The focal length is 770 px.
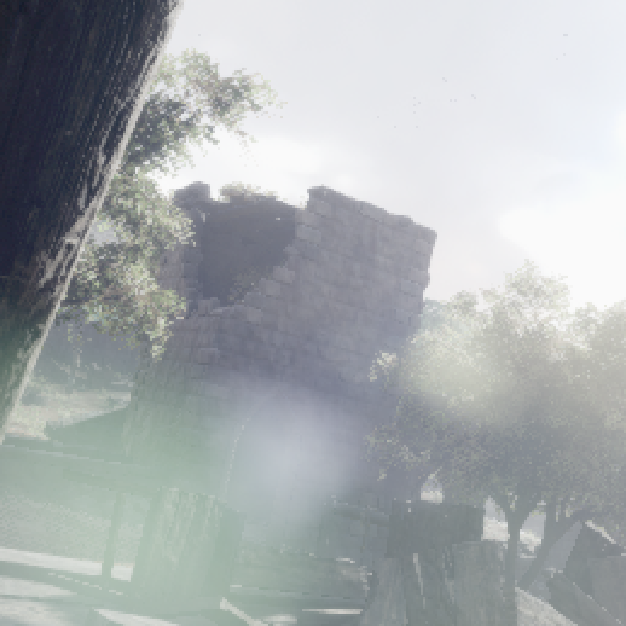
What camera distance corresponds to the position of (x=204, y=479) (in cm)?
1941

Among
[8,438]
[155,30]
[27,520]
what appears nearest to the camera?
[155,30]

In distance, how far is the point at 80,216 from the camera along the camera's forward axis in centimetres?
203

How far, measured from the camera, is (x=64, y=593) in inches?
170

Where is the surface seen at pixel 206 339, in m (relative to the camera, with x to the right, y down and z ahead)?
(-2.64, 0.82, 20.24)

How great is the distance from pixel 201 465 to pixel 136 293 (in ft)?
23.6

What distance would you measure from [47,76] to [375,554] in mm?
23012

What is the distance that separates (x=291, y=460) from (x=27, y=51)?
19535mm

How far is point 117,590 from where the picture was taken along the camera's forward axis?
388cm

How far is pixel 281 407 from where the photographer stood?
20.6 m

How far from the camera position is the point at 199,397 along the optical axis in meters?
19.7

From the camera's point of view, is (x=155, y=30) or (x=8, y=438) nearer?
(x=155, y=30)

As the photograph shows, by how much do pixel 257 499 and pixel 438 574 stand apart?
77.7 feet

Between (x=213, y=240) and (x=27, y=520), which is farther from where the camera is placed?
(x=213, y=240)

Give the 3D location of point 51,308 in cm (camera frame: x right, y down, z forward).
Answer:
(-74, 0, 233)

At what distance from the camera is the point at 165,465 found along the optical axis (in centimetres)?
2049

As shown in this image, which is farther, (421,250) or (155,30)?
(421,250)

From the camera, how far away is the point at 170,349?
73.8 ft

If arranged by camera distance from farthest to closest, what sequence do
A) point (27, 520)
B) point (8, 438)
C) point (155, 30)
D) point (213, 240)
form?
1. point (213, 240)
2. point (8, 438)
3. point (27, 520)
4. point (155, 30)

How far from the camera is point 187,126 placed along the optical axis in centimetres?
1178

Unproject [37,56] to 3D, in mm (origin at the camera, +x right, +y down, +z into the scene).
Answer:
(-523, -480, 1627)

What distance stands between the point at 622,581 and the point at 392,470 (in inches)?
755

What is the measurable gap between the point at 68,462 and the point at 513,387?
1100cm
